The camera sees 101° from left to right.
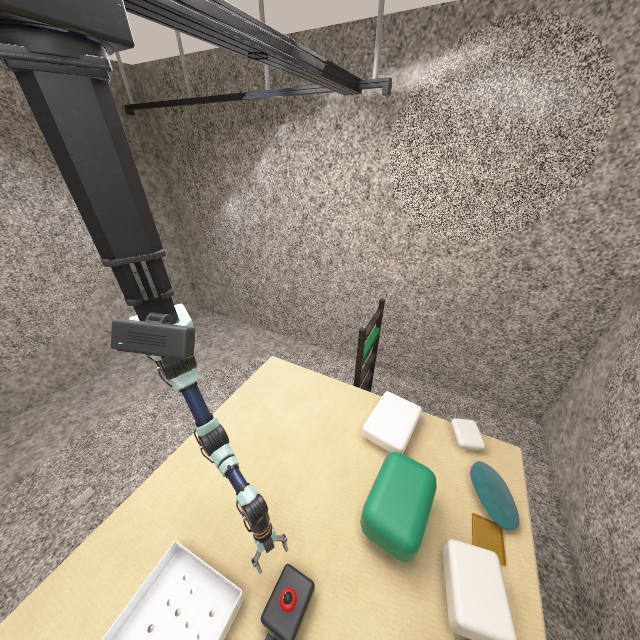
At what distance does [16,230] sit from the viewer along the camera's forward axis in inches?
86.52

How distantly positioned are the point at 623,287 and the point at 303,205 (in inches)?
96.19

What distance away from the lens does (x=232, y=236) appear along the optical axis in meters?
3.094

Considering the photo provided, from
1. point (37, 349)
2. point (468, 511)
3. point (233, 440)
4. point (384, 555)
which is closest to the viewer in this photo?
point (384, 555)

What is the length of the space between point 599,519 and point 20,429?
434.9 centimetres

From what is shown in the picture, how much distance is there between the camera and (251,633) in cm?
89.8

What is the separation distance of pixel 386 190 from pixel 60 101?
1.981 metres

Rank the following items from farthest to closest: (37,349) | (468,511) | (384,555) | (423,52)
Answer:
(37,349) > (423,52) > (468,511) > (384,555)

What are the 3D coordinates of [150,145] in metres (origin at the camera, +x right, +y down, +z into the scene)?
(-1.885, -1.940, 2.925)

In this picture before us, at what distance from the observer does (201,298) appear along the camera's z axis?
399.7 cm

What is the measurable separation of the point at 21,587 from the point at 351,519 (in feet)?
6.519

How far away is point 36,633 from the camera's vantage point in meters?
0.898

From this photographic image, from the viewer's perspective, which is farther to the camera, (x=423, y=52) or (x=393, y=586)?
(x=423, y=52)

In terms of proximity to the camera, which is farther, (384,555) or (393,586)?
(384,555)

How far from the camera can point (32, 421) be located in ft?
7.948

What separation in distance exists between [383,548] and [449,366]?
6.348ft

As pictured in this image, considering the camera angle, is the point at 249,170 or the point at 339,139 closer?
the point at 339,139

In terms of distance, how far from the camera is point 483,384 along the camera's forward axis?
2.535 metres

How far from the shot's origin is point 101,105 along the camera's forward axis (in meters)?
0.565

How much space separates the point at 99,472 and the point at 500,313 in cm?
342.4

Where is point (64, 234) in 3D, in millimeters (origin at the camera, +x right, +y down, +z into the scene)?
(-2401, -804, 2472)

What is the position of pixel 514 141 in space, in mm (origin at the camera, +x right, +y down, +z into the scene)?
(1208, -1109, 1633)

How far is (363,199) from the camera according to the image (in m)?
2.214
